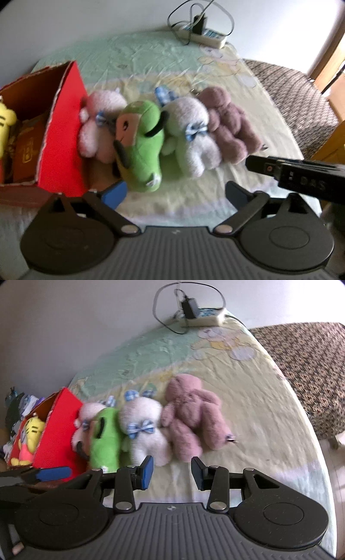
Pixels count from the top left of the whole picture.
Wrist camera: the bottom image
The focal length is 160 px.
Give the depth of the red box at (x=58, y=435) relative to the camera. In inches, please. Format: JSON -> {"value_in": 10.1}
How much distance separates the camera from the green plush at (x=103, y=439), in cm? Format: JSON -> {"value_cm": 24.0}
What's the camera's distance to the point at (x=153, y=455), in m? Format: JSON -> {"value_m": 0.226}
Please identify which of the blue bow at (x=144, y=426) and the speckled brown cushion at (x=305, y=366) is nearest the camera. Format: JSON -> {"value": "blue bow"}
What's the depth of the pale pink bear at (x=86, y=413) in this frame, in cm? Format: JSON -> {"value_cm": 29.5}
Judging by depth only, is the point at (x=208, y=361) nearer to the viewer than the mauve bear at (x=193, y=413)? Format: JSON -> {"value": false}
